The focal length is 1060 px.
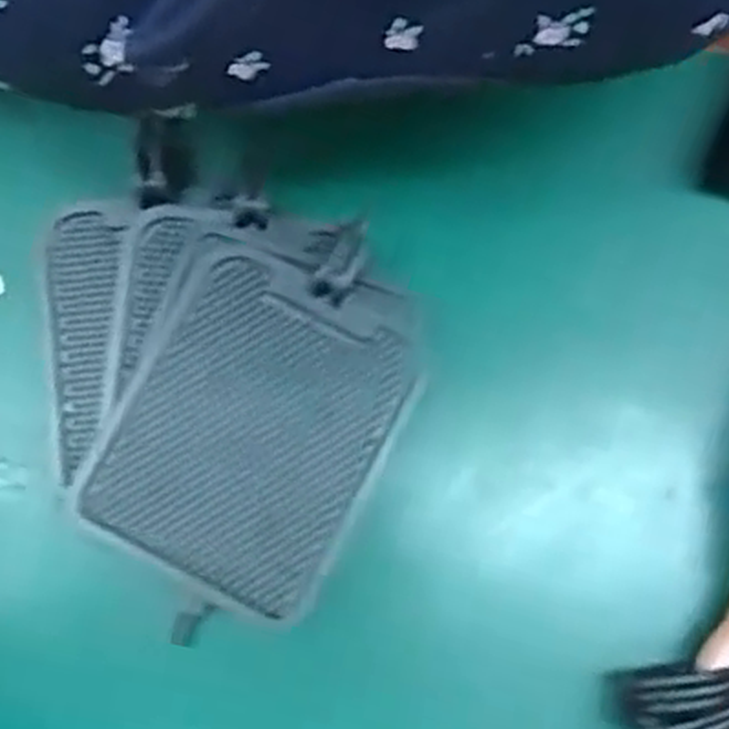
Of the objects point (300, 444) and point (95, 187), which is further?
point (95, 187)

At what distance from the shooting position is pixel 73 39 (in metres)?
0.219

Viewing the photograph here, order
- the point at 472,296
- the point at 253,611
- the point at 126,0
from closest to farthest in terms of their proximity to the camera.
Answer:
the point at 126,0 → the point at 253,611 → the point at 472,296

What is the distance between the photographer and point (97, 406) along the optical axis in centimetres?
33.0

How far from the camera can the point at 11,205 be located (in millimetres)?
365

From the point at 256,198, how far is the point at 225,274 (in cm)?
2.6

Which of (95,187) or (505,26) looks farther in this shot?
(95,187)

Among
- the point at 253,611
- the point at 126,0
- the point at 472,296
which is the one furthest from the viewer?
the point at 472,296

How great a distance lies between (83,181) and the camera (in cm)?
36.8

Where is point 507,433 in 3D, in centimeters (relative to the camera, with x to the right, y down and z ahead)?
(4.5, 2.2, 33.5)

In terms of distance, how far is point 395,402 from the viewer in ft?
1.062

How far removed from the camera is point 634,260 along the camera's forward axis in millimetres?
346

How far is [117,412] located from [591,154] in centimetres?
17.5

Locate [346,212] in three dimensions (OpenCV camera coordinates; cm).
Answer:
(-0.6, -4.9, 34.0)

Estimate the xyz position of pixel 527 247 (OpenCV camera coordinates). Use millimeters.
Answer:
(53, -38, 346)

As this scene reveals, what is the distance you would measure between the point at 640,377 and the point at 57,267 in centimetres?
18.9

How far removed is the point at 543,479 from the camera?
33.2cm

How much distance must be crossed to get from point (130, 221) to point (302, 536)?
0.113 m

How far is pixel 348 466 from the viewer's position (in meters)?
0.320

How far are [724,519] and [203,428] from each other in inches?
6.20

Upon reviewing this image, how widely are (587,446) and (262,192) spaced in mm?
128

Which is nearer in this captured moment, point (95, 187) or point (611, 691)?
point (611, 691)

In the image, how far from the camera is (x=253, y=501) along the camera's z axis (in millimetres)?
320
